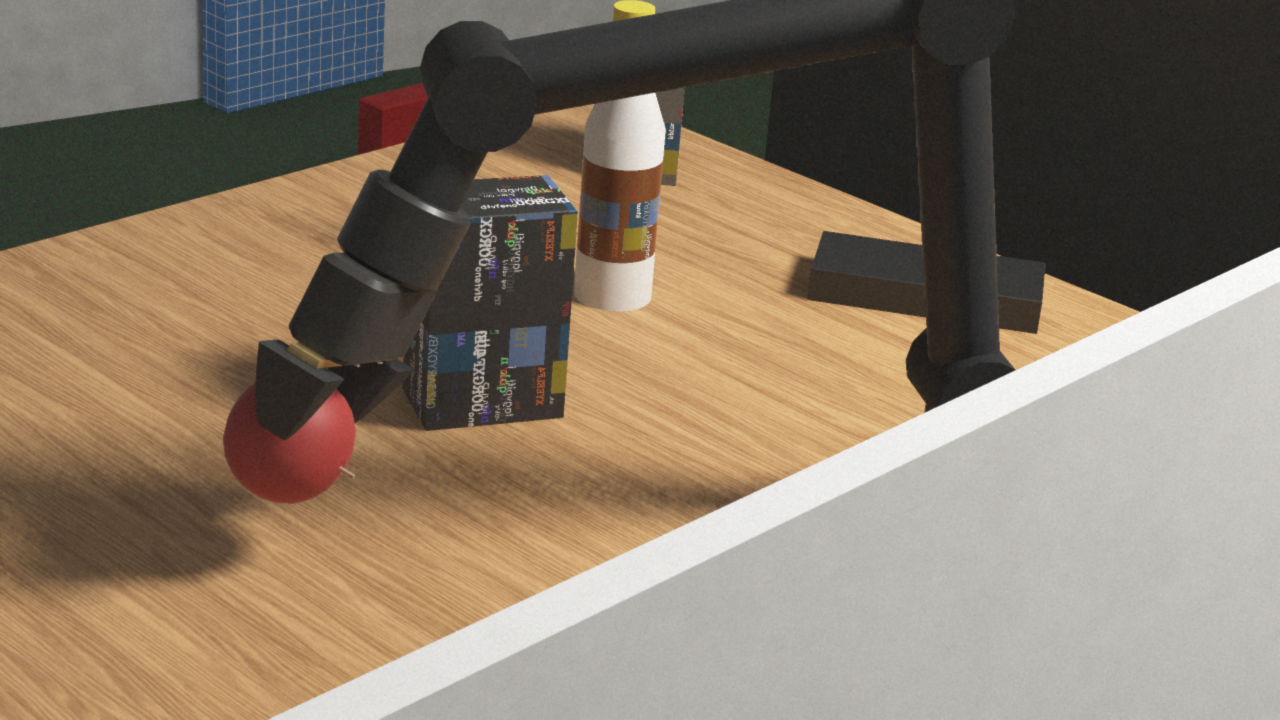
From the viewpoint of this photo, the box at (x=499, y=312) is 1.51m away.
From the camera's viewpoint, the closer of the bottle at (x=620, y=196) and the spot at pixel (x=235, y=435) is the spot at pixel (x=235, y=435).
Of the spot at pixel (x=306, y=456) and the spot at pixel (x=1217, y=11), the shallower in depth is the spot at pixel (x=306, y=456).
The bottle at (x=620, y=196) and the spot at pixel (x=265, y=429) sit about 0.46m from each other.
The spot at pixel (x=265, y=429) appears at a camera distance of 1.30m.
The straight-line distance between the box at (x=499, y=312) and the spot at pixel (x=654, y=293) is 0.27m.
